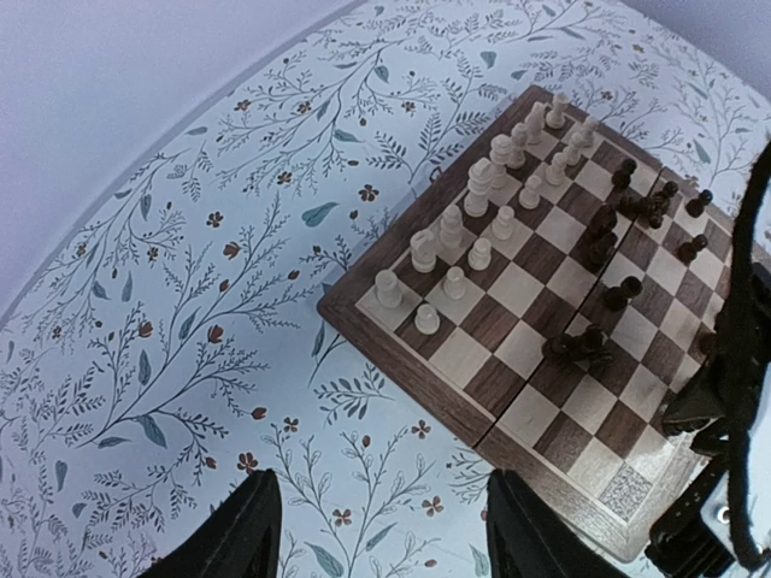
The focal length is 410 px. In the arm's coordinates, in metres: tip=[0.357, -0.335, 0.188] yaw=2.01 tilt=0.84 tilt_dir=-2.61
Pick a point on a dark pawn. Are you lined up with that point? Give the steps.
Dark pawn: at (617, 298)
Going straight down, the gripper lands at: (410, 460)
Error right in the picture ≈ 0.143 m
Error up in the picture ≈ 0.096 m
Picture right, in the arm's axes = (cos(yaw), sin(yaw)) = (cos(2.01), sin(2.01)) = (-0.425, 0.905)
Picture up, in the arm's axes = (-sin(yaw), cos(yaw)) = (-0.905, -0.425)
Move = error right * picture right + error up * picture up = 0.143 * (-0.425, 0.905) + 0.096 * (-0.905, -0.425) = (-0.148, 0.089) m
Goal = tip + move = (0.357, -0.335) + (-0.148, 0.089) = (0.209, -0.246) m
Distance to move = sqrt((-0.148)^2 + 0.089^2) = 0.173 m
Lined up (within 0.02 m)? 0.173 >= 0.02, so no
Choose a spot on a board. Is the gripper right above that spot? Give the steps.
Board: at (580, 434)
Going straight down, the gripper lands at: (410, 460)
Error right in the picture ≈ 0.110 m
Error up in the picture ≈ 0.010 m
Picture right, in the arm's axes = (cos(yaw), sin(yaw)) = (cos(2.01), sin(2.01)) = (-0.425, 0.905)
Picture up, in the arm's axes = (-sin(yaw), cos(yaw)) = (-0.905, -0.425)
Move = error right * picture right + error up * picture up = 0.110 * (-0.425, 0.905) + 0.010 * (-0.905, -0.425) = (-0.056, 0.095) m
Goal = tip + move = (0.357, -0.335) + (-0.056, 0.095) = (0.301, -0.240) m
Distance to move = sqrt((-0.056)^2 + 0.095^2) = 0.110 m
Lined up (within 0.02 m)? 0.110 >= 0.02, so no
